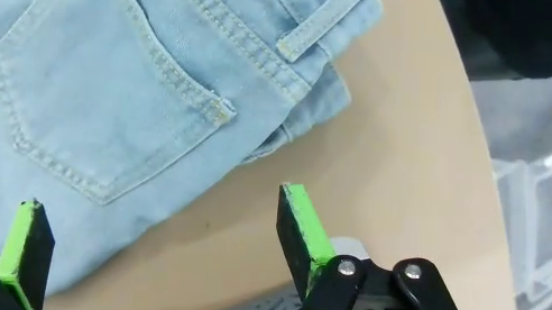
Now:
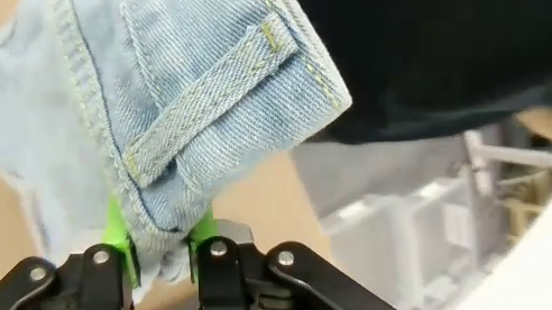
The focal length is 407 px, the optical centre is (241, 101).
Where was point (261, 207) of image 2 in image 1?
[417, 151]
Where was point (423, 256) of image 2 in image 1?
[538, 236]
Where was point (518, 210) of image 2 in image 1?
out of view
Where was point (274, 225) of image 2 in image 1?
[432, 182]
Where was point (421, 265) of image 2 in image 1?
[534, 246]
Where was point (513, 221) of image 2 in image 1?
out of view
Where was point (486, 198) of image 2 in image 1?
out of view
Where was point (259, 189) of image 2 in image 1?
[416, 121]
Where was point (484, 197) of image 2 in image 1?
out of view
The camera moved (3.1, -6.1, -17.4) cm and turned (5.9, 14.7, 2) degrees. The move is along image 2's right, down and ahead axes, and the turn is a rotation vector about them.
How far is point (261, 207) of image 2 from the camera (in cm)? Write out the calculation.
Same point in image 1: (417, 151)
Lens distortion: too large to triangulate
Estimated depth ≈ 45.8 cm
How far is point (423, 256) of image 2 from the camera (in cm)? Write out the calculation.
Same point in image 1: (538, 236)
Lens distortion: too large to triangulate
Estimated depth ≈ 163.4 cm
